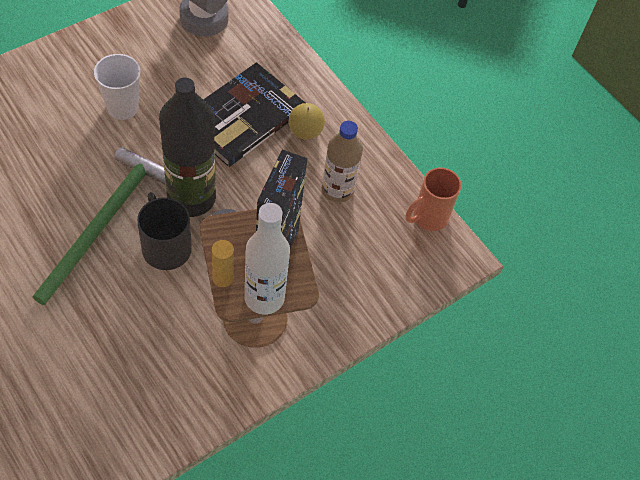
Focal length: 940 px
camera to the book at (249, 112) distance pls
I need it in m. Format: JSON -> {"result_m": 1.8}
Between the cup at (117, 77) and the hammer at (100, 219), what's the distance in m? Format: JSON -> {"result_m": 0.3}
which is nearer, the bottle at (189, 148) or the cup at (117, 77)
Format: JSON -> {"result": "bottle"}
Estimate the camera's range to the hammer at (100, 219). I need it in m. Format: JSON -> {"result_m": 1.6}
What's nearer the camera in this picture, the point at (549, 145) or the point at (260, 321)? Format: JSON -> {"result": "point at (260, 321)"}
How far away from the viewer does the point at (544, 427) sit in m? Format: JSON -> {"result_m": 2.3}
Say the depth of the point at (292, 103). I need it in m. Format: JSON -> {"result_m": 1.8}
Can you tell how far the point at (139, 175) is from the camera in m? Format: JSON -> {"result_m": 1.7}
